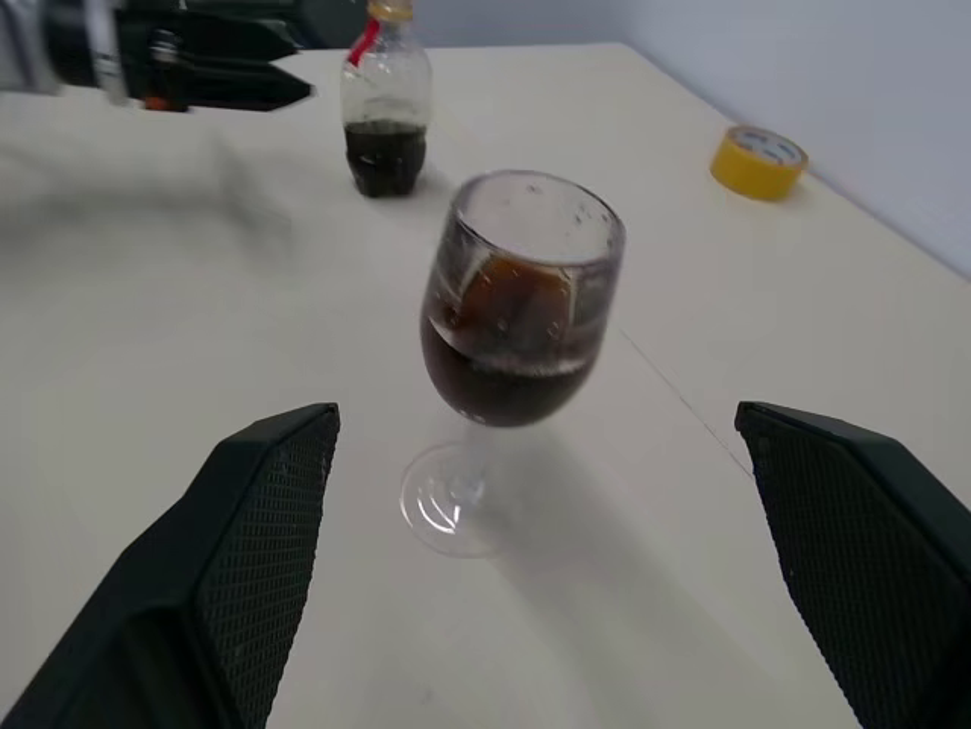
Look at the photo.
Prompt: Looking at the dark drink at column 386, row 151, how wide is it?
Response: 2.3 inches

Prompt: Estimate depth: the dark drink at column 386, row 151.
Response: 17.7 inches

